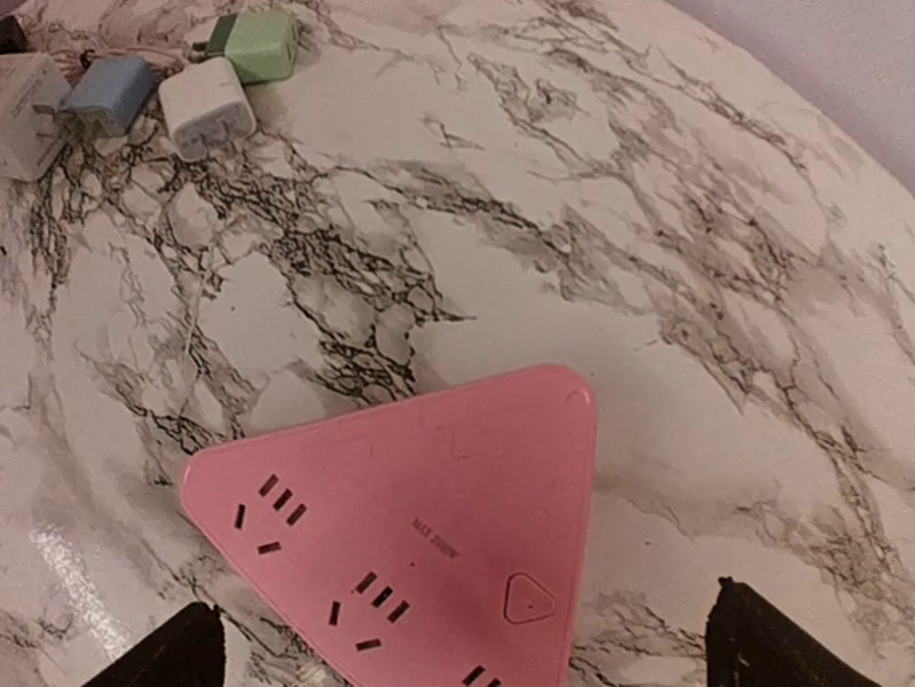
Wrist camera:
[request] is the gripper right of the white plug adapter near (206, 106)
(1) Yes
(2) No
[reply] 1
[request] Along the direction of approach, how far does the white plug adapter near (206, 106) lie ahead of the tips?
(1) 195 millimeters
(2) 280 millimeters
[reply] 1
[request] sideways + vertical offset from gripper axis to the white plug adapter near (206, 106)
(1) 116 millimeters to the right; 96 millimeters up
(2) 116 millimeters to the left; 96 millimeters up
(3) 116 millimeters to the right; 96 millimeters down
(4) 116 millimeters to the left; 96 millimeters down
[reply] 2
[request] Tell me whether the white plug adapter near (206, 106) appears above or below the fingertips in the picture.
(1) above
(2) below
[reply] 1
